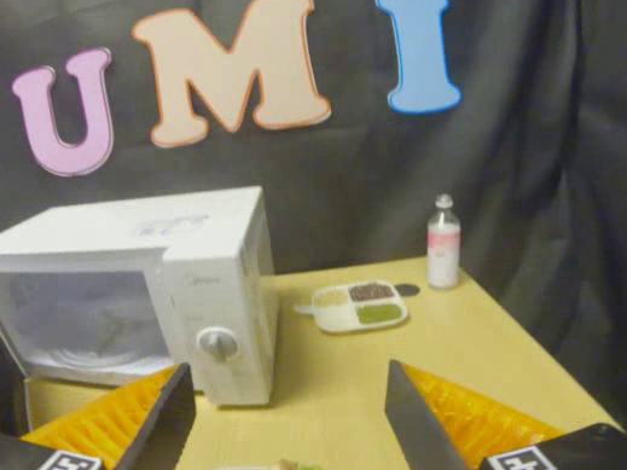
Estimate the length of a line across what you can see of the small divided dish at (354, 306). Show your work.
True span ≈ 17.0 cm
Edges: (309, 313), (404, 301)
Span in pixels = √((404 - 309)² + (313 - 301)²) = 96 px
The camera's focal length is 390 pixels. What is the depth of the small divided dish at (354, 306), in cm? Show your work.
Depth = focal length × true span / span in pixels = 390 × 17.0 / 96 = 69.1 cm
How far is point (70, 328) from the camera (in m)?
0.555
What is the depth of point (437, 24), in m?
0.699
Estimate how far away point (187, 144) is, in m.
0.768
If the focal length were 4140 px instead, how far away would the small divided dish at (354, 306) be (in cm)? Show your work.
Depth = focal length × true span / span in pixels = 4140 × 17.0 / 96 = 733.1 cm
